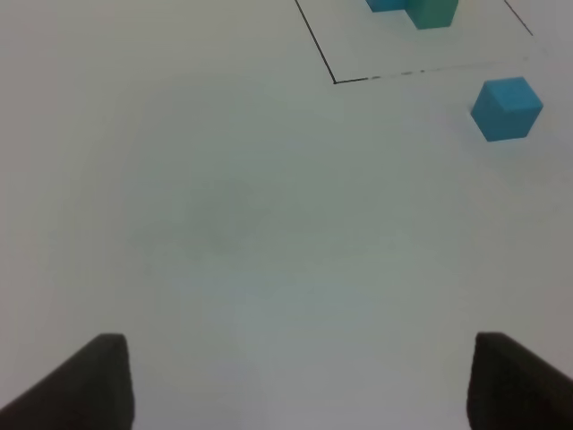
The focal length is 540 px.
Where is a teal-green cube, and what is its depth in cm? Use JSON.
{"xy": [428, 13], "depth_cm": 58.2}
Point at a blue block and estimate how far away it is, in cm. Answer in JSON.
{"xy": [506, 111], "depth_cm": 46.2}
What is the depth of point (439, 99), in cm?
52.4
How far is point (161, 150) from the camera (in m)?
0.457
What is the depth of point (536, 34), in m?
0.603
